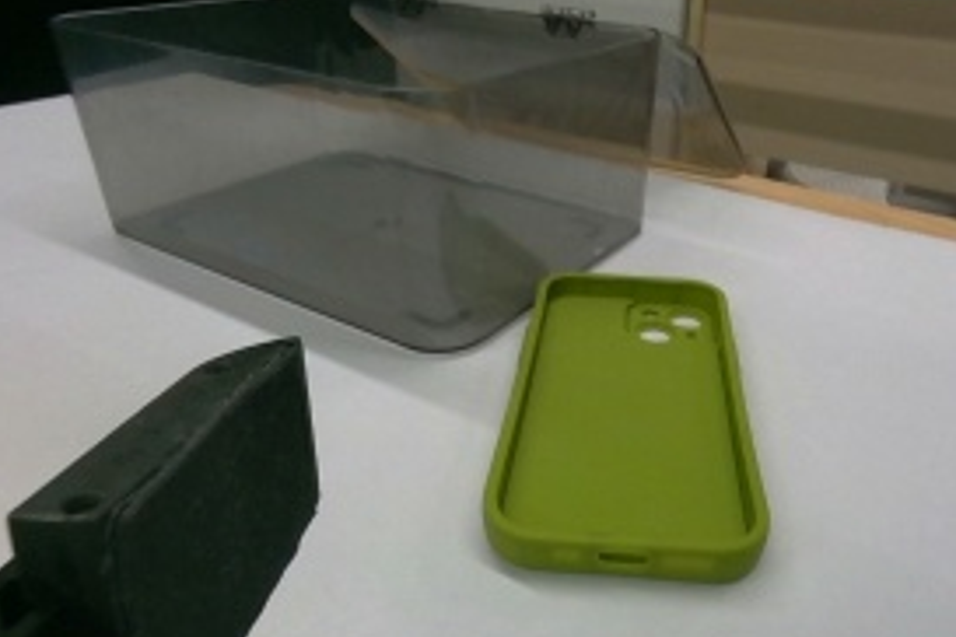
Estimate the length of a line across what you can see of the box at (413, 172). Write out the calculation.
True span ≈ 25.4 cm
Opposite edges: (90, 136), (643, 198)
Span in the image = √((643 - 90)² + (198 - 136)²) = 556 px
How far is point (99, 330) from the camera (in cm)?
29.3
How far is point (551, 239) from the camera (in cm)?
31.4
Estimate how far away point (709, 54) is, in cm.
148.5
